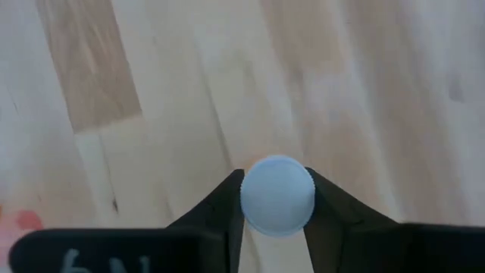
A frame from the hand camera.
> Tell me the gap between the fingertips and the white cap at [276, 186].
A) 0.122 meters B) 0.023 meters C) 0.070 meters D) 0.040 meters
B
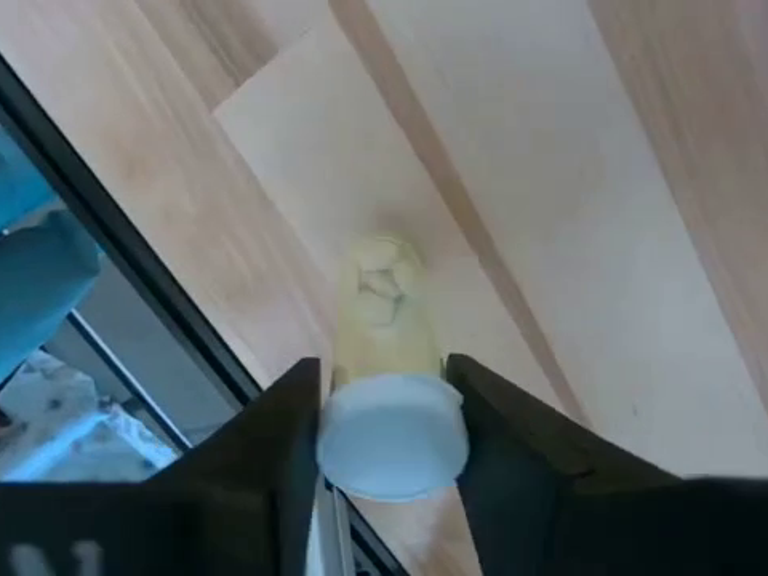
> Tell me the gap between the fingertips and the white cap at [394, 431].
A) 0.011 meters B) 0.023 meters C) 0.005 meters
B
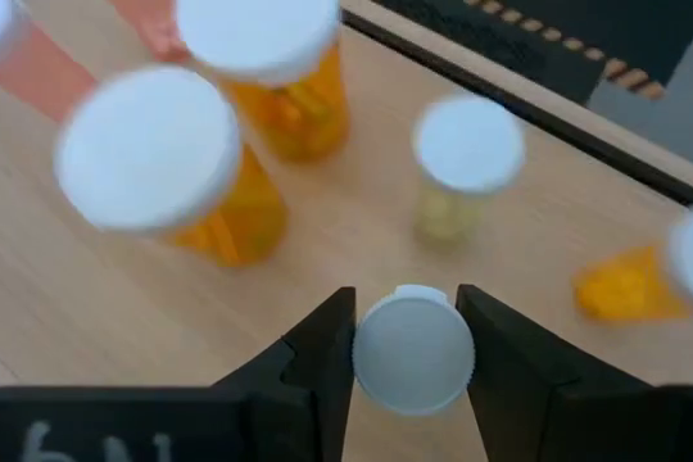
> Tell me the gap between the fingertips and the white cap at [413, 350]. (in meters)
0.022 meters
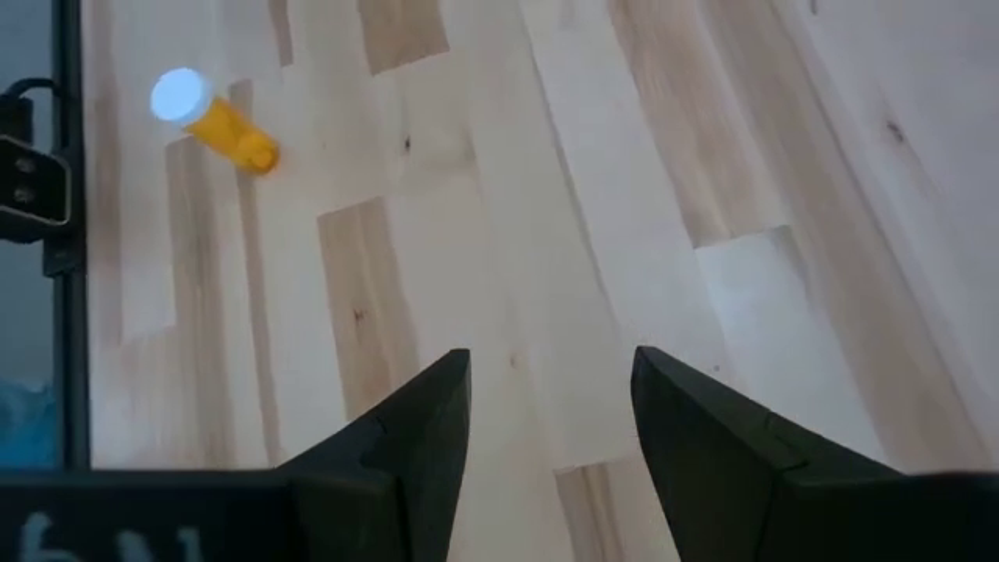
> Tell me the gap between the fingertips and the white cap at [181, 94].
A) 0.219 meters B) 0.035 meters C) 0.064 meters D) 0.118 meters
A
